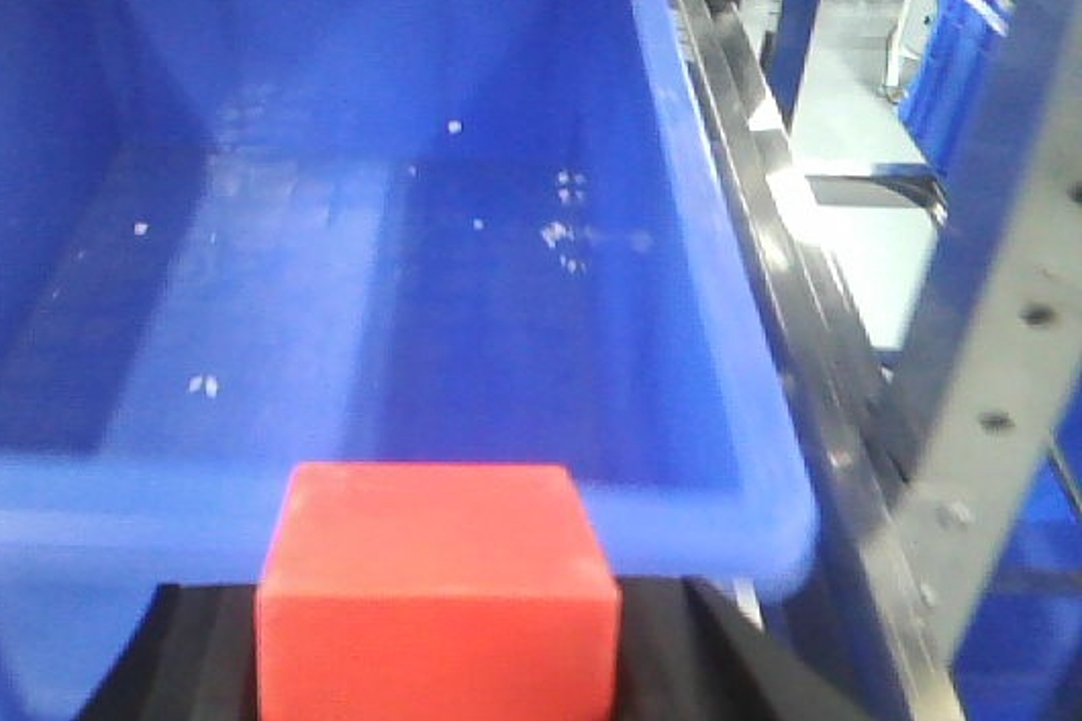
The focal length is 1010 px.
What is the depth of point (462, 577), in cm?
9.0
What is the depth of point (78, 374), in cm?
52.0
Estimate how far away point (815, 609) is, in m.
0.444
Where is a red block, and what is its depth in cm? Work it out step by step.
Location: (439, 599)
Opposite edges: (260, 675), (613, 675)
Span in the image = 613 - 260 = 353 px
True span ≈ 3.2 cm
Depth = focal length × true span / span in the image = 1010 × 3.2 / 353 = 9.2 cm
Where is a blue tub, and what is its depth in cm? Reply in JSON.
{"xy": [172, 211], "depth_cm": 62.8}
